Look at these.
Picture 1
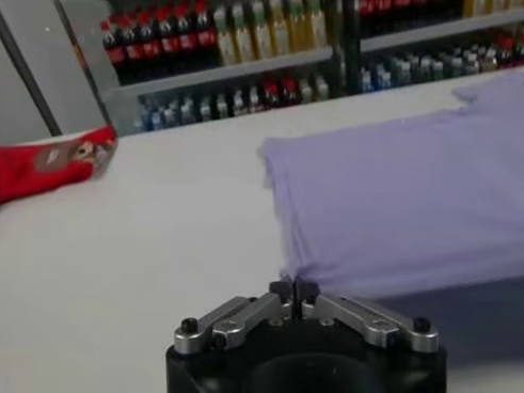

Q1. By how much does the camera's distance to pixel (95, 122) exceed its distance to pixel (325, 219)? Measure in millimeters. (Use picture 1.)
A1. 1731 mm

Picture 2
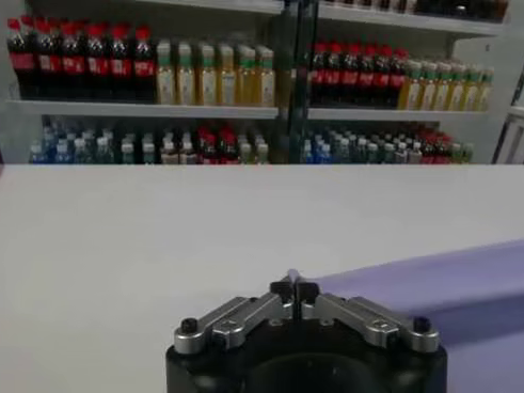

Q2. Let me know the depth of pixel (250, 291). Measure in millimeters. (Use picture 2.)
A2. 294 mm

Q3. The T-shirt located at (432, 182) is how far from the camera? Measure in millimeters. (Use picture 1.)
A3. 411 mm

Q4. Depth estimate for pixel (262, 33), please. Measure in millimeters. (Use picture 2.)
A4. 1476 mm

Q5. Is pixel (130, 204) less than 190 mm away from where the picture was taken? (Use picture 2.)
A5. no

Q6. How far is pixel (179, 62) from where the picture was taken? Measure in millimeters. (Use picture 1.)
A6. 1394 mm

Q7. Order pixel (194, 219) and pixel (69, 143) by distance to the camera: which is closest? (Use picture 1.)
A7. pixel (194, 219)

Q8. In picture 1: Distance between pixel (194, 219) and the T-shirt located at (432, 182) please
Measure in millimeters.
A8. 292 mm

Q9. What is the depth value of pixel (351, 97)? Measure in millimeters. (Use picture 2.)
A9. 1402 mm

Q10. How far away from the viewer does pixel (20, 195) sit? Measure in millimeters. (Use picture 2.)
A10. 417 mm

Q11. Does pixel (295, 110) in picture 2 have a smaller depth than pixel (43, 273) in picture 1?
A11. no

